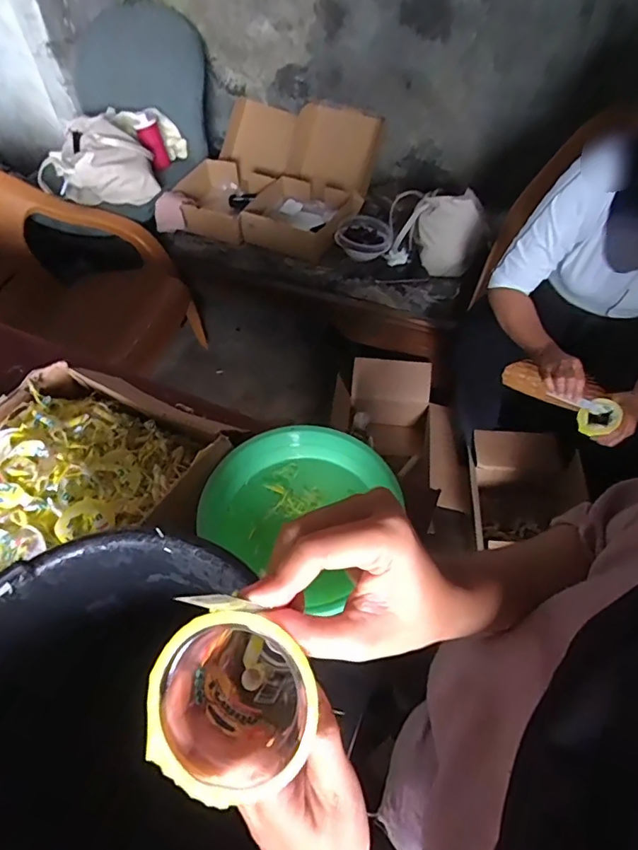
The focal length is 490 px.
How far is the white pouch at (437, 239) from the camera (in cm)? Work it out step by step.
Edge pixels: (396, 235), (484, 234)
Real size ≈ 25.3 cm
Size in the image = √((484 - 396)² + (235 - 234)²) = 88 px
Depth = focal length · real size / size in the image = 490 · 25.3 / 88 = 140.9 cm
